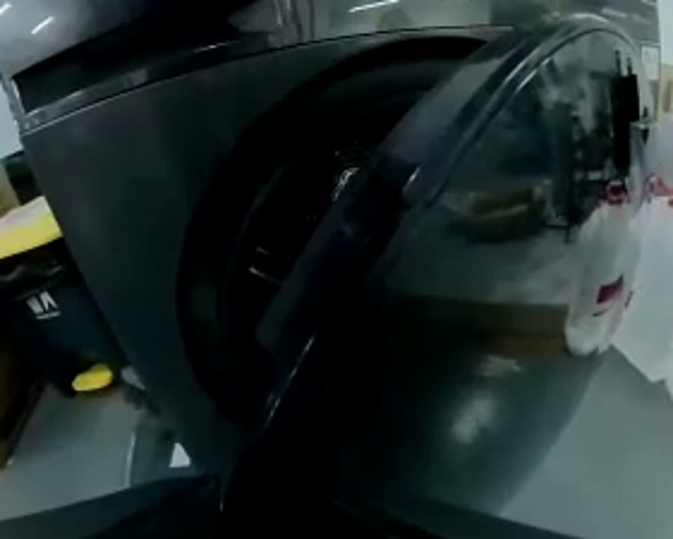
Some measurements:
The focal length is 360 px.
yellow-lidded bin position in the image: (58, 255)
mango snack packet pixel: Can't see any mango snack packet.
the surface at (188, 130) distance from viewpoint (mm): 215
